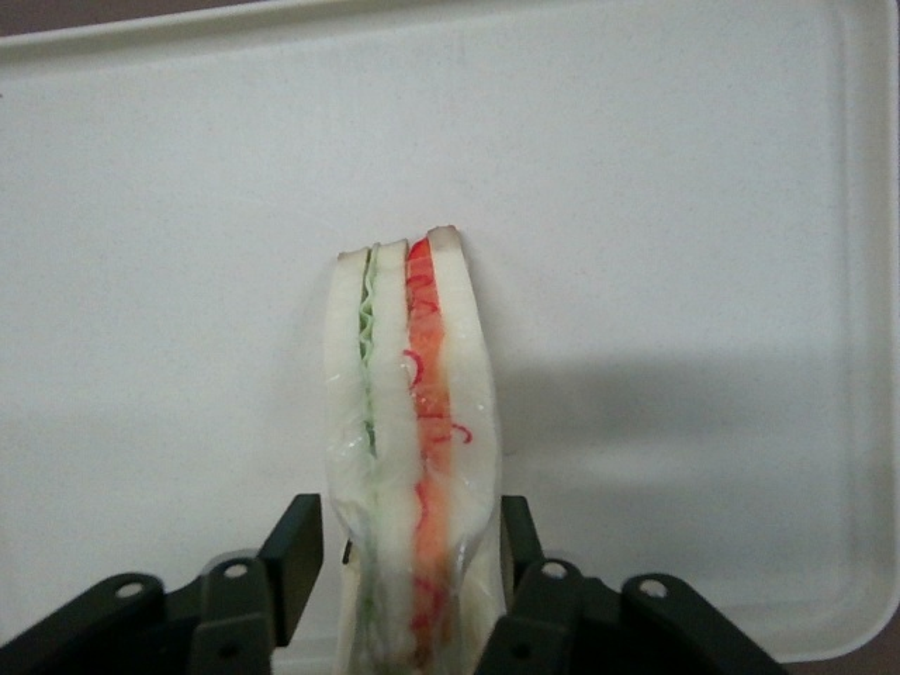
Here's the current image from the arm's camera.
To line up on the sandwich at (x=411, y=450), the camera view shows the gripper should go up.
